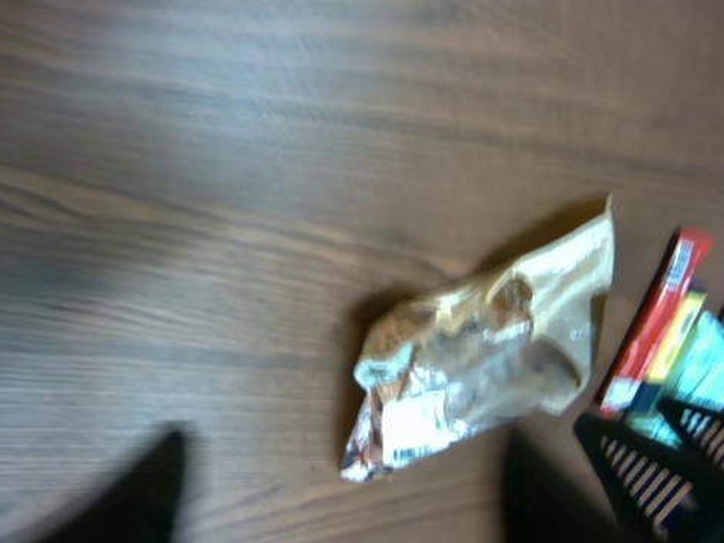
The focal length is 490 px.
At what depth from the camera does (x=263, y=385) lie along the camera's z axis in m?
0.264

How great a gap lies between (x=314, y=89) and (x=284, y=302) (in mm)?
104

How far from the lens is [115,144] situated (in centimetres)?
19.2

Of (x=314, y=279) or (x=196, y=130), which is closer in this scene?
(x=196, y=130)

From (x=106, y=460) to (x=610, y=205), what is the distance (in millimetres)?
331

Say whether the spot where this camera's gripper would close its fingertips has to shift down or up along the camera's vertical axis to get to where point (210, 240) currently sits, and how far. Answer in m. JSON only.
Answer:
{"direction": "up", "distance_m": 0.048}

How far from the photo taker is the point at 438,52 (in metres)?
0.238

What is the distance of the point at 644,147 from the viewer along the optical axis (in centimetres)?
32.4

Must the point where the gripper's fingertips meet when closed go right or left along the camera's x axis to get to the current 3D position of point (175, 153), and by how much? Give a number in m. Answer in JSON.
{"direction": "left", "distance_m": 0.073}

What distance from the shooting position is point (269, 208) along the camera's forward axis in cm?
23.0

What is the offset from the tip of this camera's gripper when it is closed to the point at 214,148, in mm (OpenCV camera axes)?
(-58, -87, 114)

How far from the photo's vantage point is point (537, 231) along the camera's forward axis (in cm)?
31.0

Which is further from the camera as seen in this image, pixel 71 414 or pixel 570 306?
pixel 570 306

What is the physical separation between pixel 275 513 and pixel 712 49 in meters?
0.402

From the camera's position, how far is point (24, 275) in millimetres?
194

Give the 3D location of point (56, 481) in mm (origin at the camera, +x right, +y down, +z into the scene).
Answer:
(-152, 104, 233)

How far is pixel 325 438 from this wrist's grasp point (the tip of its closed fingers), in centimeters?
21.4

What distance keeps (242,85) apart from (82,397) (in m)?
0.161

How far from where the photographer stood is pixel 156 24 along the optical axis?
0.602 feet

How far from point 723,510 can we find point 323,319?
19.4cm

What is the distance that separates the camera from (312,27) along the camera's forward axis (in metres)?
0.209

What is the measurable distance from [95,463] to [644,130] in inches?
14.70

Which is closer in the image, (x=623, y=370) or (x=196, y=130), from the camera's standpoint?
(x=196, y=130)

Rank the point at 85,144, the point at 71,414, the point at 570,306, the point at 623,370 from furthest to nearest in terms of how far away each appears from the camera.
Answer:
the point at 623,370, the point at 570,306, the point at 71,414, the point at 85,144

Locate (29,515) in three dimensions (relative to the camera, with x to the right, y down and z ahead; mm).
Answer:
(-166, 122, 233)

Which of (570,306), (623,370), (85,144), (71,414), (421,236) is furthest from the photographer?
(623,370)

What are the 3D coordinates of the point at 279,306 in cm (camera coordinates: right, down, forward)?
(-4.3, 1.8, 25.1)
